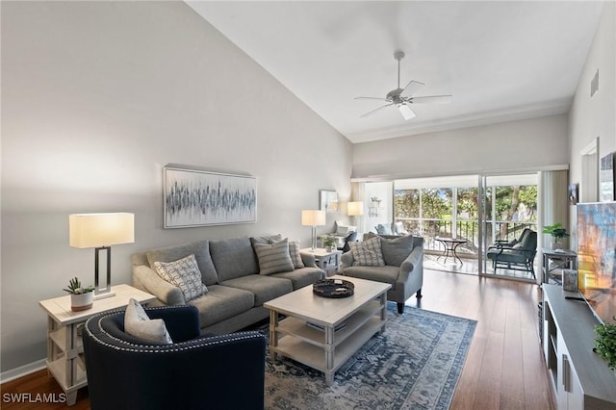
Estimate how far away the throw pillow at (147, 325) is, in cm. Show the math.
Edge pixels: (125, 309), (172, 343)
True size ~ 29.4 cm
Size in pixels = sqrt((172 - 125)**2 + (343 - 309)**2) = 58 px
Focal length ~ 290 px
Distance = focal length * true size / size in pixels = 290 * 29.4 / 58 = 147.0 cm
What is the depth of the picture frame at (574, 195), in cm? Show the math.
Edge pixels: (573, 183), (573, 204)
True size ~ 29.8 cm
Size in pixels = 204 - 183 = 21 px
Distance = focal length * true size / size in pixels = 290 * 29.8 / 21 = 411.5 cm
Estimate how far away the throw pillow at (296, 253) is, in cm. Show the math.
Edge pixels: (292, 240), (299, 268)
True size ~ 41.0 cm
Size in pixels = sqrt((299 - 292)**2 + (268 - 240)**2) = 29 px
Distance = focal length * true size / size in pixels = 290 * 41.0 / 29 = 410.0 cm
